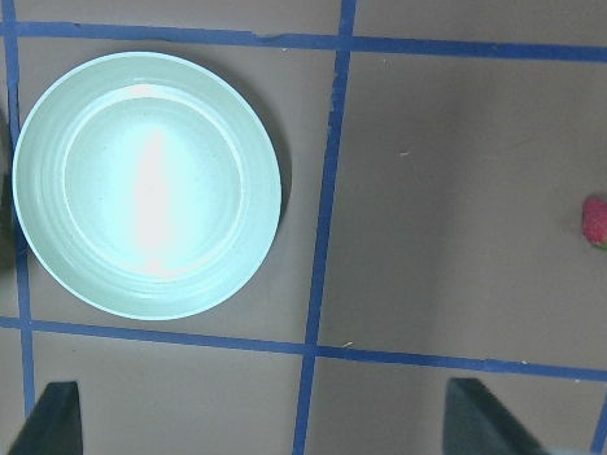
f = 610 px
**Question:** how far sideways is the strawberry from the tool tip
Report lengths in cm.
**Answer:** 24.6 cm right.

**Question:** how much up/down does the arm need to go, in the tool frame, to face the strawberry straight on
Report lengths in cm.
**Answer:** 0.4 cm up.

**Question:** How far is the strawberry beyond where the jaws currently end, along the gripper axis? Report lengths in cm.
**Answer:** Roughly 26.8 cm.

